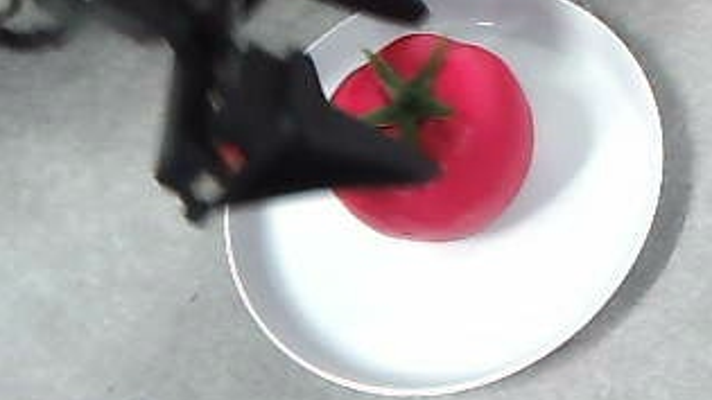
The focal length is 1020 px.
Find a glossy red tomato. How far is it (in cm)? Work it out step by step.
Location: (437, 93)
Edge pixels: (432, 35), (432, 238)
Size in the image = 238 - 35 = 203 px
Actual size: about 7.7 cm
Distance from the camera = focal length * actual size / size in the image = 1020 * 7.7 / 203 = 38.7 cm
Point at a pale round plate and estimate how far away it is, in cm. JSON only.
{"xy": [371, 310], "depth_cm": 41.0}
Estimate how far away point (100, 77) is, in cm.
51.0
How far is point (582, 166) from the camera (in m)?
0.410
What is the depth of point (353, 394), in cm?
40.1
